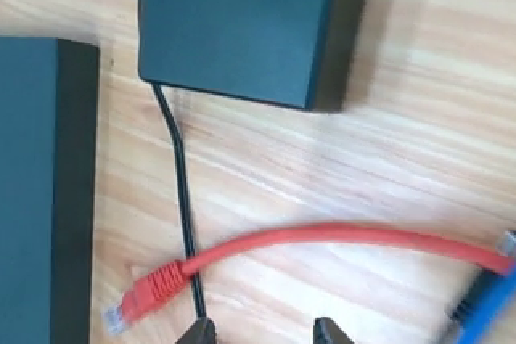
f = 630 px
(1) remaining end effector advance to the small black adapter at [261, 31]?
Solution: 9.9 centimetres along the approach axis.
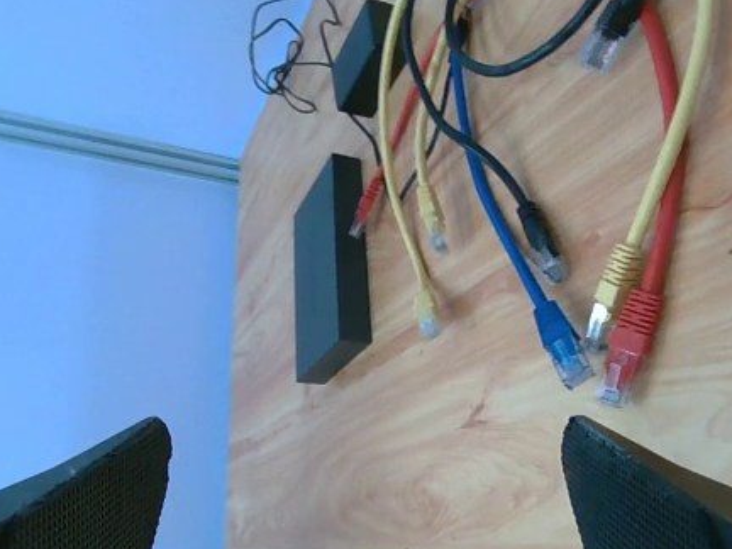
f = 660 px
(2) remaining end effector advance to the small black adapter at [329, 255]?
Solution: 27.9 centimetres along the approach axis.
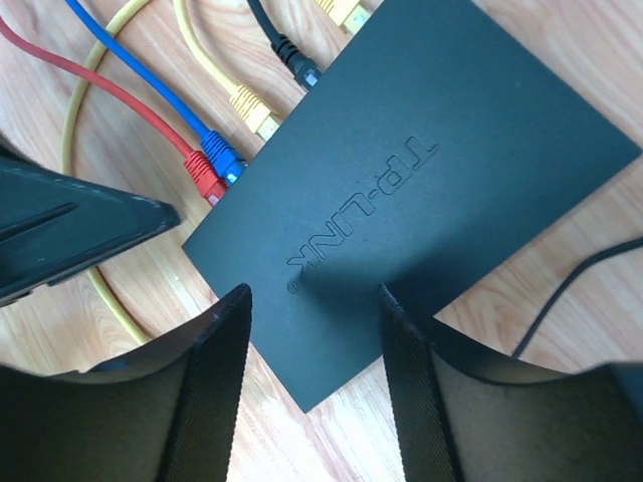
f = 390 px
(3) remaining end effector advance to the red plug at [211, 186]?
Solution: 6.1 centimetres along the approach axis.
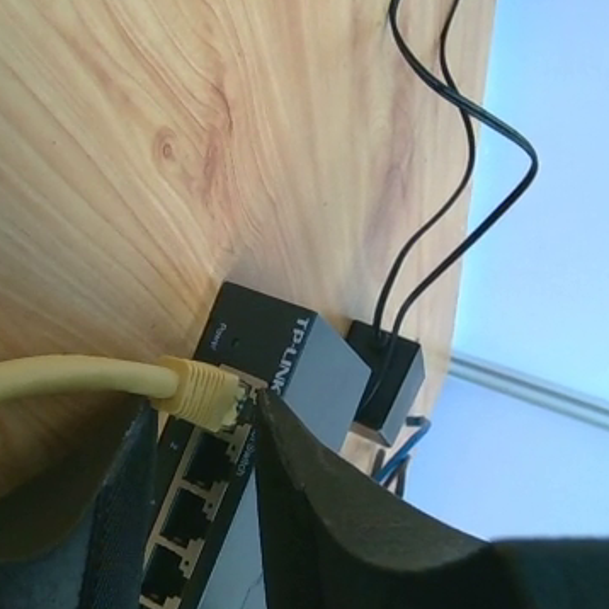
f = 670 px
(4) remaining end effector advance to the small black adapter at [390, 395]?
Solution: 8.3 centimetres along the approach axis.
